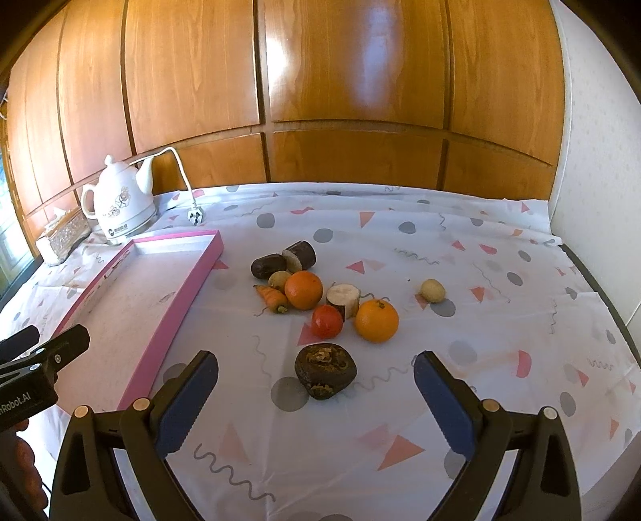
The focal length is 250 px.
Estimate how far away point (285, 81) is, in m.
0.366
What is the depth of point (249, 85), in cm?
37.0
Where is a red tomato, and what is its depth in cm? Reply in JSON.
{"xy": [327, 321], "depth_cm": 21.5}
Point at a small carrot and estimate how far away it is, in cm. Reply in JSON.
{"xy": [273, 297], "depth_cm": 24.3}
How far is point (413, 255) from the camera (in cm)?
32.6
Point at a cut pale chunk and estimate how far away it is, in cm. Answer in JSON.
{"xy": [343, 299], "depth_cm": 23.2}
